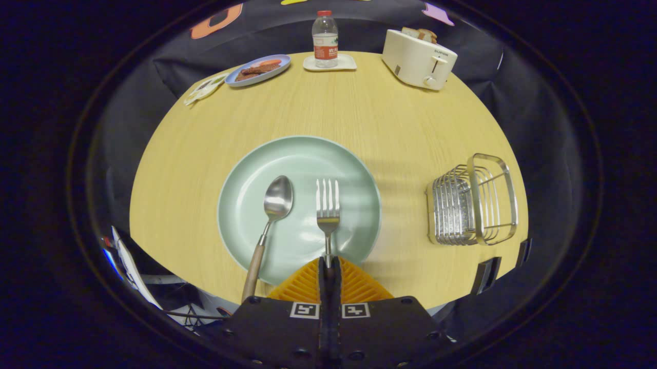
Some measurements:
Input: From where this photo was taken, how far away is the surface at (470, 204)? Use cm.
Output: Approximately 19.0 cm.
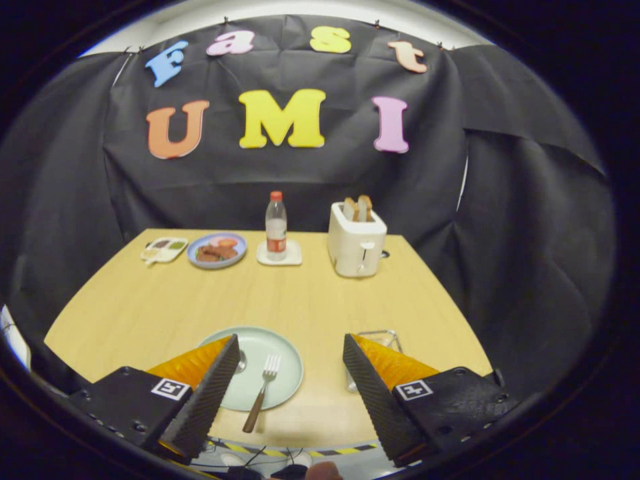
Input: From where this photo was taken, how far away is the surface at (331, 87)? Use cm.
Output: Approximately 67.2 cm.
